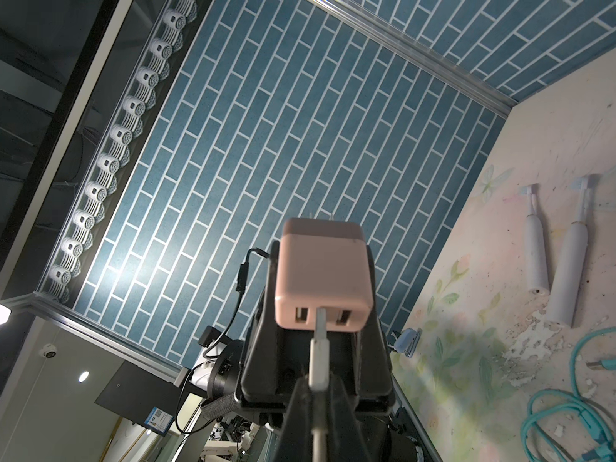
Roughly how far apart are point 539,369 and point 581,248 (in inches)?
6.24

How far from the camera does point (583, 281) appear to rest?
319mm

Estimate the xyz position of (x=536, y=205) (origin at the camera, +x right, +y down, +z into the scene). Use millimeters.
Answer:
(402, -42, 449)

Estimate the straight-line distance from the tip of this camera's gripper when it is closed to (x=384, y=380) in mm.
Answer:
68

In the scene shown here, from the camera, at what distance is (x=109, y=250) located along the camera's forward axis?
72.5cm

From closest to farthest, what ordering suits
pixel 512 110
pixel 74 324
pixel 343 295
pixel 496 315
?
pixel 343 295, pixel 496 315, pixel 512 110, pixel 74 324

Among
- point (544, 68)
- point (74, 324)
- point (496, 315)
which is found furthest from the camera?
point (74, 324)

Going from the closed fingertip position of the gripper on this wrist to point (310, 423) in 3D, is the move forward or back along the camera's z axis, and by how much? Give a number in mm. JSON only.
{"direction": "back", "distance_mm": 24}

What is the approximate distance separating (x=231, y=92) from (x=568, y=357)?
820 millimetres

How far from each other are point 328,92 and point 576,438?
742 millimetres

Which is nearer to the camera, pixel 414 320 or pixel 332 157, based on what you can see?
pixel 414 320

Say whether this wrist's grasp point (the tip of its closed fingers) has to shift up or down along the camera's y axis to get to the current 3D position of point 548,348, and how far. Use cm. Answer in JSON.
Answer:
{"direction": "down", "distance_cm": 8.7}

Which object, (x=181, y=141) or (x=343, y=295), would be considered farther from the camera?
(x=181, y=141)

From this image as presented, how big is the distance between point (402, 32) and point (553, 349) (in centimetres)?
71.6

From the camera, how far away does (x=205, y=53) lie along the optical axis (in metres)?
0.71

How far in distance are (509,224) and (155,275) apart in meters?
0.85

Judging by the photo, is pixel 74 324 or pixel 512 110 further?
pixel 74 324

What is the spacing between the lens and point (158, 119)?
717mm

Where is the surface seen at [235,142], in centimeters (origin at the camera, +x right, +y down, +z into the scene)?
(-19.4, -22.2, 71.5)

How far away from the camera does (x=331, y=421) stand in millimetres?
71

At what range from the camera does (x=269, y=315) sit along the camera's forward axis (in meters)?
0.14

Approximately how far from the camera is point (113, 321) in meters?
0.73

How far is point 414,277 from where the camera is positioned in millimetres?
719

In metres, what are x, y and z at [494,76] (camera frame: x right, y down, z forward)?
(0.464, -0.357, 0.644)

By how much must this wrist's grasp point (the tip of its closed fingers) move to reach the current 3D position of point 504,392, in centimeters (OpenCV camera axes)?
(26.9, 15.5, 25.2)

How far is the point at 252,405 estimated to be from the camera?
15.5 cm

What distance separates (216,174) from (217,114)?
0.498ft
